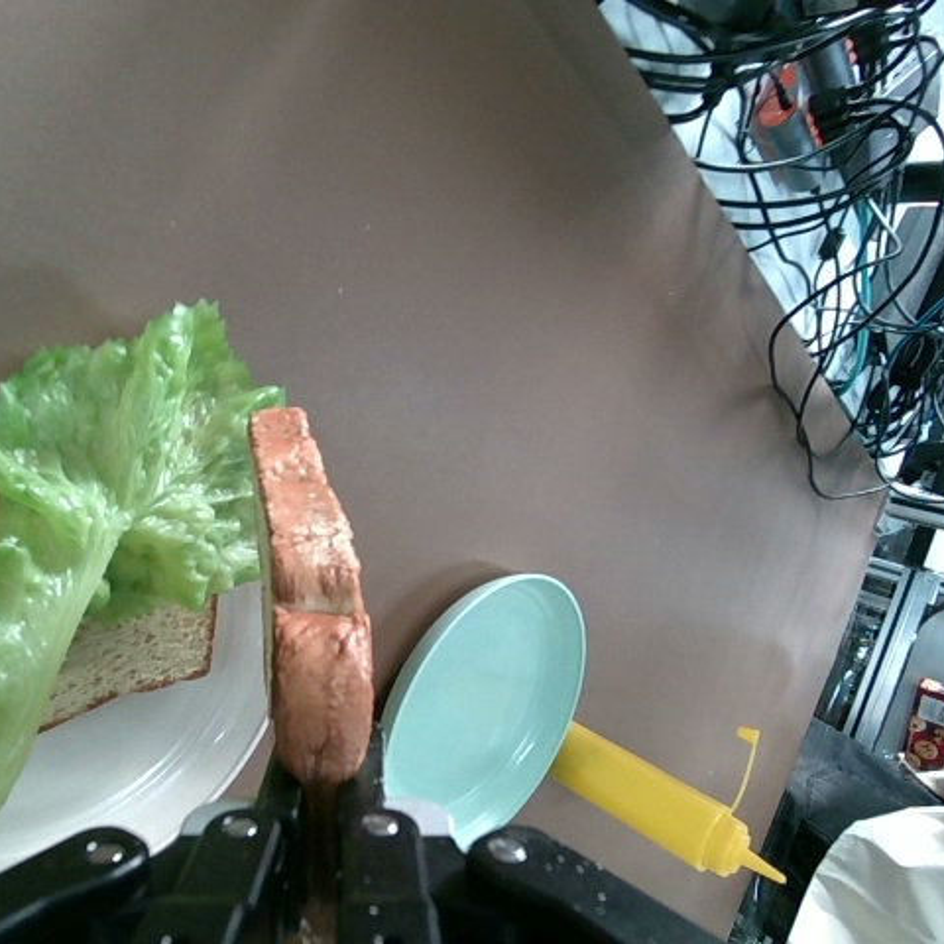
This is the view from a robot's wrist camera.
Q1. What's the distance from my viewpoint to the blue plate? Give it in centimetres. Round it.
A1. 52 centimeters

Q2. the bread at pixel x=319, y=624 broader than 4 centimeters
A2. no

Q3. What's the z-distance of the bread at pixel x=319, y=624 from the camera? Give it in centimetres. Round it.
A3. 13 centimeters

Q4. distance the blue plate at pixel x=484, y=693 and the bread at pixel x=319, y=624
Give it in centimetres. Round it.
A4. 41 centimeters

